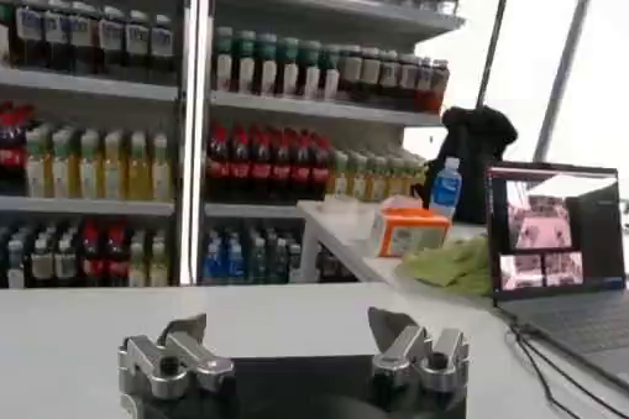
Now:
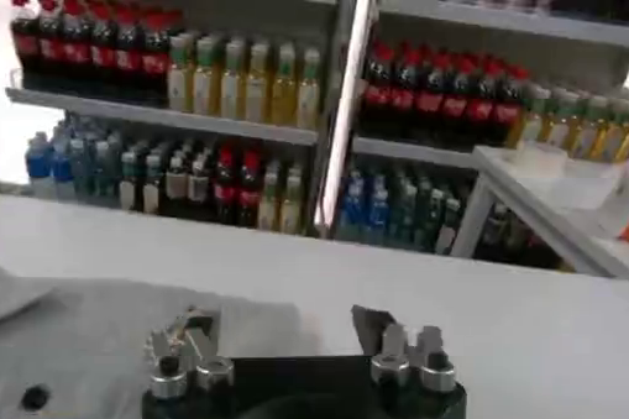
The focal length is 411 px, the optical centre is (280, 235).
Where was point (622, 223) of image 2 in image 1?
[378, 246]
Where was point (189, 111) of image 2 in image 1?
[50, 196]
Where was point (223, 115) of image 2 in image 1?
[83, 197]
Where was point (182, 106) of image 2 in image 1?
[41, 193]
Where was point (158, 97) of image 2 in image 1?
[15, 186]
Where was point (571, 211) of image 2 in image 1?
[355, 243]
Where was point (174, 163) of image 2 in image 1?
[39, 245]
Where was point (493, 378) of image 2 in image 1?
[273, 350]
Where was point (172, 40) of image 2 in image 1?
[27, 134]
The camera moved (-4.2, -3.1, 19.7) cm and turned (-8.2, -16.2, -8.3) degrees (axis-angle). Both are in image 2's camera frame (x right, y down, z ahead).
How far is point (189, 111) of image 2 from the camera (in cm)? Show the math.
Same point in image 1: (50, 196)
Lens distortion: small
With the camera's turn undone = (50, 196) rotated by (8.2, 16.2, 8.3) degrees = (192, 120)
Shift in y = 120 - 111 = 9 px, too small to triangulate
Estimated depth ≈ 116.5 cm
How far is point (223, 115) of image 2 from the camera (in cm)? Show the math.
Same point in image 1: (83, 197)
Lens distortion: small
With the camera's turn undone = (83, 197) rotated by (8.2, 16.2, 8.3) degrees = (219, 124)
Shift in y = 124 - 115 = 9 px, too small to triangulate
Estimated depth ≈ 115.6 cm
